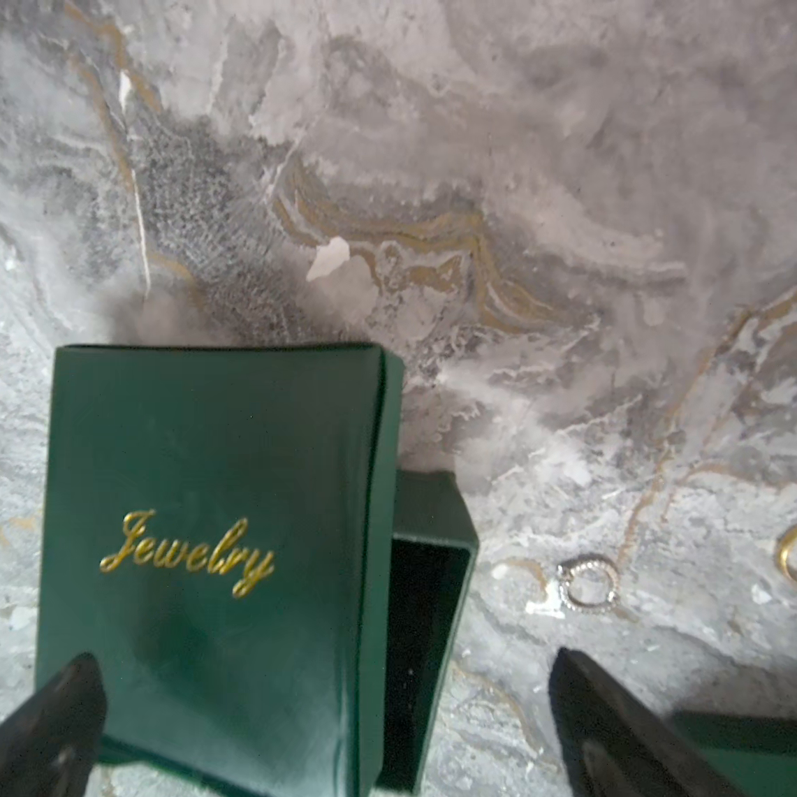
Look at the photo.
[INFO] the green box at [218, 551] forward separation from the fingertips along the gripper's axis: 0.9 cm
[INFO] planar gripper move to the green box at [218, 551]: left: 2.4 cm, up: 2.3 cm
